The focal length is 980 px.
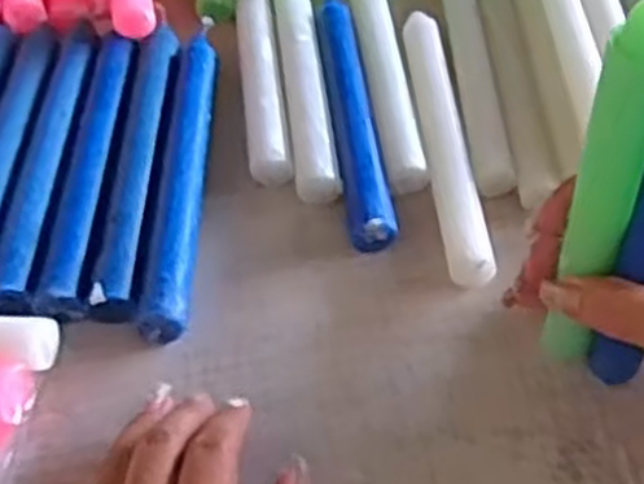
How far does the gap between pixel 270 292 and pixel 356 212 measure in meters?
0.056

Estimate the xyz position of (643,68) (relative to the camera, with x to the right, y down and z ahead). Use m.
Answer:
(0.102, -0.055, 0.299)

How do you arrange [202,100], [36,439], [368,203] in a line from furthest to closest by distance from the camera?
1. [202,100]
2. [368,203]
3. [36,439]

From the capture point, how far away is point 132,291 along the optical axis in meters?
0.458

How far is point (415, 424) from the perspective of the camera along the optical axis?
421 millimetres

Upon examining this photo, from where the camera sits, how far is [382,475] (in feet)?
1.338

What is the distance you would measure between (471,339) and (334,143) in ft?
0.429

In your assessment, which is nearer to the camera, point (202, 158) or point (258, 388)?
point (258, 388)

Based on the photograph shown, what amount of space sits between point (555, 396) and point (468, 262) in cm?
7.2

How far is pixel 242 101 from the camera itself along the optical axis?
543mm

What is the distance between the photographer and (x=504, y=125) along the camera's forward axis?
51.3 centimetres

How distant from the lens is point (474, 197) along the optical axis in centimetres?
48.2

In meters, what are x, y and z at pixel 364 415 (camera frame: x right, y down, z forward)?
(0.019, 0.073, 0.425)

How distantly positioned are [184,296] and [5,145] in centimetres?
14.5

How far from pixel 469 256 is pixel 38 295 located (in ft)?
0.640

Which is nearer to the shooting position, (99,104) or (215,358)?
(215,358)

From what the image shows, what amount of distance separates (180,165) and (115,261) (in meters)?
0.065

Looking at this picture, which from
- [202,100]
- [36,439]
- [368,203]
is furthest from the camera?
[202,100]

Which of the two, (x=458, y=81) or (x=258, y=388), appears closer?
(x=258, y=388)

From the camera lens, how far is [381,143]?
1.672 feet

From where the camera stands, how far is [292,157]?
0.508 m

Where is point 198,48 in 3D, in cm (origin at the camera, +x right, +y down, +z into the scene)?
(-7.0, -11.2, 57.1)

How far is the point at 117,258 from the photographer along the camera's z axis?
0.470m
